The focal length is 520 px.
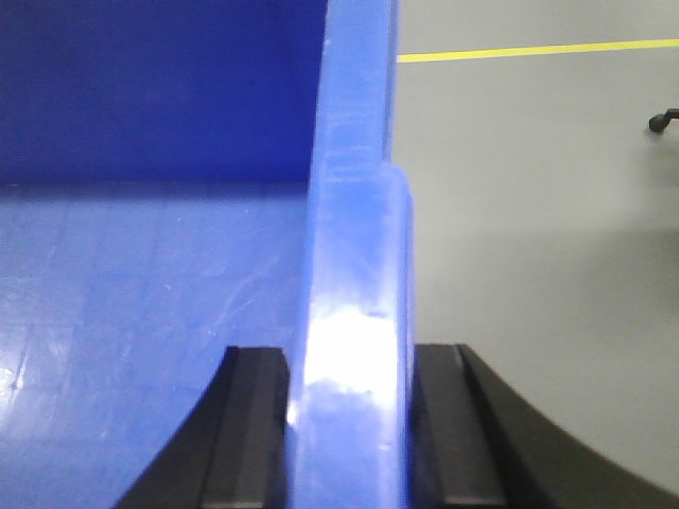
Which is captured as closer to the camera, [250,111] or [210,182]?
[250,111]

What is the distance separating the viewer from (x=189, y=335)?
0.29 m

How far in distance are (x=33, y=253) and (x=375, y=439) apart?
13.73 inches

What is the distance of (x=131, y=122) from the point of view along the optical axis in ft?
0.86

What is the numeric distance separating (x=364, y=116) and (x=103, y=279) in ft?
0.87

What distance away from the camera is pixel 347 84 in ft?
0.40

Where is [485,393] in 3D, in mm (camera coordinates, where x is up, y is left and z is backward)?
(-27, -25, -91)

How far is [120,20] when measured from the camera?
0.23 metres

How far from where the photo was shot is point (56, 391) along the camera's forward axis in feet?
0.95

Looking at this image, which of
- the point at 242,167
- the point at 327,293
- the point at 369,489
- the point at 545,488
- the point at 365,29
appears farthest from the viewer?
the point at 242,167

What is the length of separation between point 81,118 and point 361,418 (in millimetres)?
234

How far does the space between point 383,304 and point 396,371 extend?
1.4 cm

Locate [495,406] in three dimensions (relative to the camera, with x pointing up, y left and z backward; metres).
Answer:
(-0.028, -0.026, -0.087)

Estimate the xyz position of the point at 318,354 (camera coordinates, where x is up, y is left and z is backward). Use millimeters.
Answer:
(-23, 4, -102)

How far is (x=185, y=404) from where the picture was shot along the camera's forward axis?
0.902 feet

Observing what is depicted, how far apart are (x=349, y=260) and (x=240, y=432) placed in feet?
0.14

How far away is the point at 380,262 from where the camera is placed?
0.11m

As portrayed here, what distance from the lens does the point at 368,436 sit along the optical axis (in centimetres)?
9.2

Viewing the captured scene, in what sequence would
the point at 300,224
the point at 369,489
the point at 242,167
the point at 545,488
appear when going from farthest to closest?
1. the point at 300,224
2. the point at 242,167
3. the point at 369,489
4. the point at 545,488

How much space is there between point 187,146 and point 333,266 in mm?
177

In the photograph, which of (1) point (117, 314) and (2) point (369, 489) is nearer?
(2) point (369, 489)

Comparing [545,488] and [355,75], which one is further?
[355,75]

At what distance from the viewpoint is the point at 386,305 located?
107 mm
